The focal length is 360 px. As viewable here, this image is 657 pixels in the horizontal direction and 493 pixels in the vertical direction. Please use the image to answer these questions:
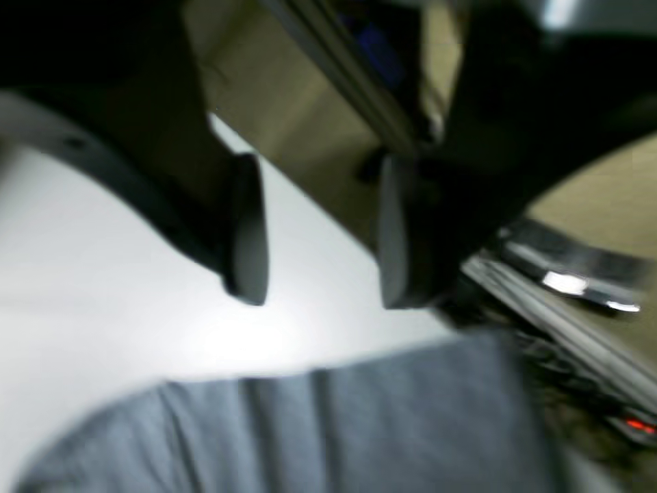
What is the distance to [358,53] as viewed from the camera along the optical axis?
0.60 metres

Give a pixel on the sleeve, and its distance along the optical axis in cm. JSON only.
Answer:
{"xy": [333, 432], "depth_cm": 17.4}

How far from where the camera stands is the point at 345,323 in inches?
7.71

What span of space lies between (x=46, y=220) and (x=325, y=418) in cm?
49.7

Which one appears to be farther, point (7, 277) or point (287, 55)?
point (287, 55)

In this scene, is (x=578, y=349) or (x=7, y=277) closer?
(x=7, y=277)

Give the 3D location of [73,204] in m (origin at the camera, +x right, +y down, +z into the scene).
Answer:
(-0.313, -0.052, 0.458)

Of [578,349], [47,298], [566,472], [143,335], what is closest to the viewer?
[566,472]

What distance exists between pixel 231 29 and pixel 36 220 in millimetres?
1718

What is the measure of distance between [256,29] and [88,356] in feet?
5.95

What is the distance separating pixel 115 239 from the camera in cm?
36.9

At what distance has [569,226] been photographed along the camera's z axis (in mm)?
815

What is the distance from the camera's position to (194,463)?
207 millimetres

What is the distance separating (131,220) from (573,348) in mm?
797

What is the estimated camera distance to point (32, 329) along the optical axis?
0.40 m

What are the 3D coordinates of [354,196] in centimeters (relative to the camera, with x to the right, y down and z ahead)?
(7.8, -15.2, 110.8)

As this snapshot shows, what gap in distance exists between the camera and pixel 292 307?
0.22 m

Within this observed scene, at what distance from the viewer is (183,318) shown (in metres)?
0.27
